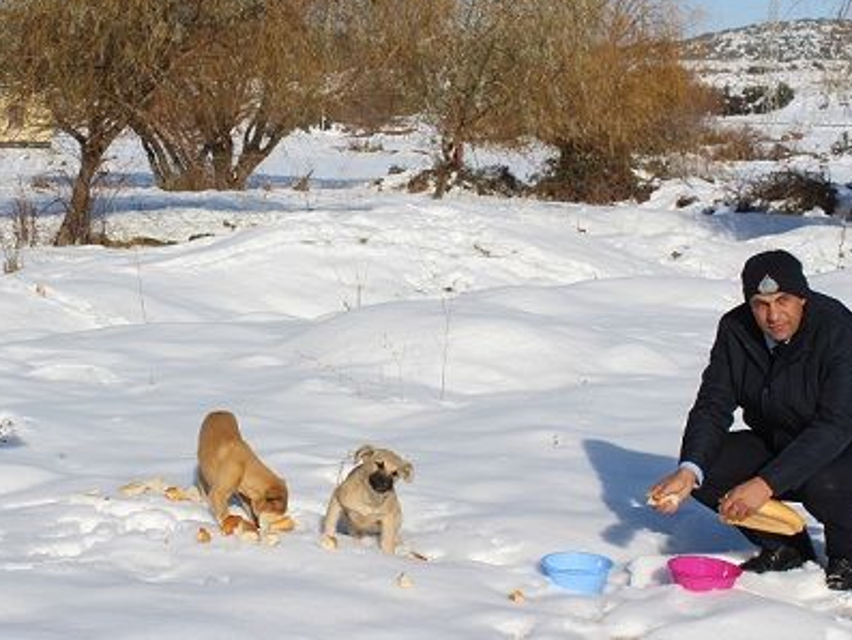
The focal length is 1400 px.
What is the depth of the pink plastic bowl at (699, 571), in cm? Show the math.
Endpoints: (667, 572), (742, 572)
Physical span: about 24.7 cm
Span in pixels = 742 - 667 = 75 px
Depth = focal length * physical span / span in pixels = 1400 * 24.7 / 75 = 461.1 cm
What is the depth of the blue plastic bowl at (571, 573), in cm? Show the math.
Endpoints: (539, 564), (609, 577)
Physical span: about 24.4 cm
Span in pixels = sqrt((609 - 539)^2 + (577 - 564)^2) = 71 px
Depth = focal length * physical span / span in pixels = 1400 * 24.4 / 71 = 481.1 cm
